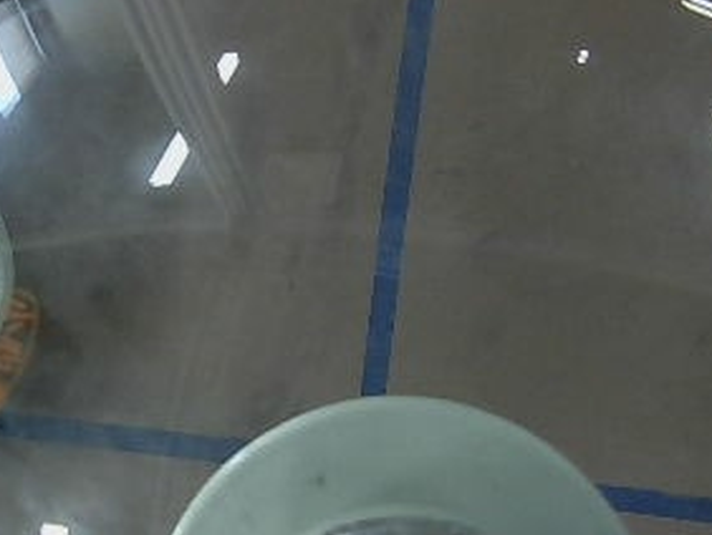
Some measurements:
The 3D distance between the spot at pixel column 8, row 16 and the spot at pixel column 703, row 1 comes to 122 mm.
The distance from the camera to the spot at pixel column 8, row 16 comes out to 205 mm.
The spot at pixel column 531, row 437 lies at roughly 169 mm from the camera.
From the lens, the spot at pixel column 703, row 1 is about 209 mm away.
The estimated distance from the spot at pixel column 369, row 508 to the spot at pixel column 438, row 488 is 10 mm.
Of the two, the spot at pixel column 438, row 488 and the spot at pixel column 137, row 1, the farther is the spot at pixel column 137, row 1.
The camera is separated from the spot at pixel column 395, row 460 by 166 mm.
